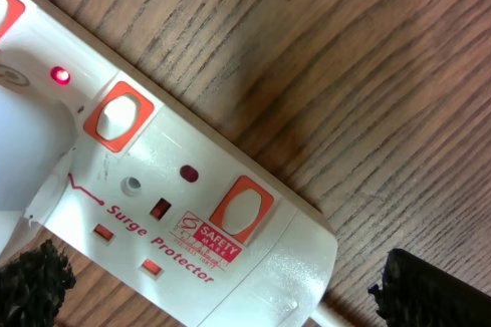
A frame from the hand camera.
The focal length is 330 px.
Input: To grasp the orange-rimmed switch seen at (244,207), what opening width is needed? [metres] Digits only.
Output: 0.016
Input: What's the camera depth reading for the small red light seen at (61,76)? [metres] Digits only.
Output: 0.110
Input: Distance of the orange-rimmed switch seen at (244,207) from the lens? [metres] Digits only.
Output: 0.118
